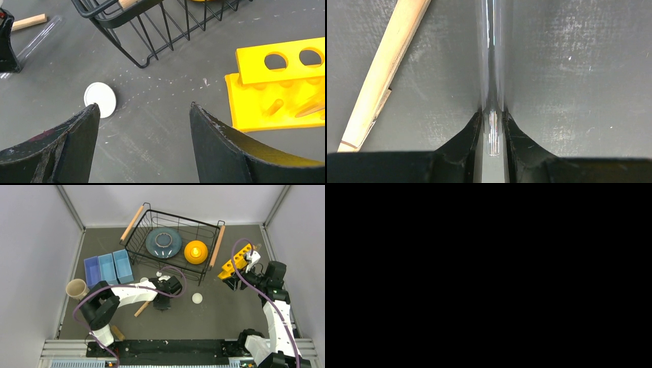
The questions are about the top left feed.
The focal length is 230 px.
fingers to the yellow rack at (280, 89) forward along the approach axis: 3.7 in
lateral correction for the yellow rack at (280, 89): Right
